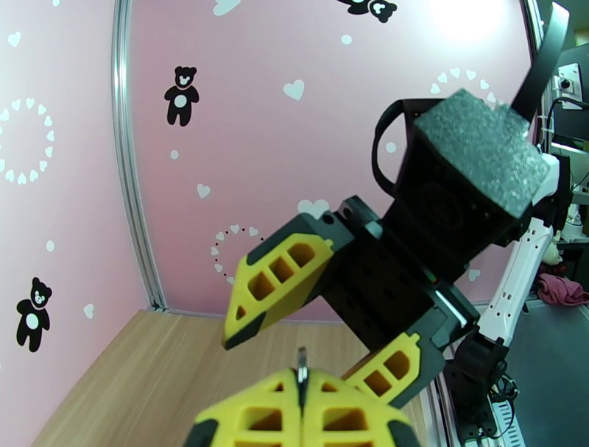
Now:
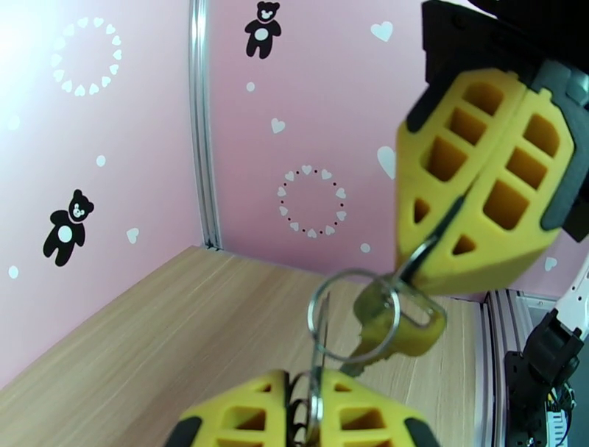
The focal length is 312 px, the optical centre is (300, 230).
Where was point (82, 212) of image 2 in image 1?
[42, 298]
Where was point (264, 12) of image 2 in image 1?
[182, 77]
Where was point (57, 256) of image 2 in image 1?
[30, 342]
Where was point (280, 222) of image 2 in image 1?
[217, 278]
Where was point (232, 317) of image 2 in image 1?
[195, 374]
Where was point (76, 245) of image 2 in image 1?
[44, 330]
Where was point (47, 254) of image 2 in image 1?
[21, 343]
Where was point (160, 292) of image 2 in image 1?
[125, 360]
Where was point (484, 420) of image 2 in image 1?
[434, 422]
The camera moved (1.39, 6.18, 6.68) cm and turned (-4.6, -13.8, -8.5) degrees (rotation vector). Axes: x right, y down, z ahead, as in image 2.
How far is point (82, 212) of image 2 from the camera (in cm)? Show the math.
Same point in image 1: (42, 298)
Lens distortion: too large to triangulate
Estimated depth ≈ 48.3 cm
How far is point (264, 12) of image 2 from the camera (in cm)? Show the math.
Same point in image 1: (182, 77)
Lens distortion: too large to triangulate
Estimated depth ≈ 57.1 cm
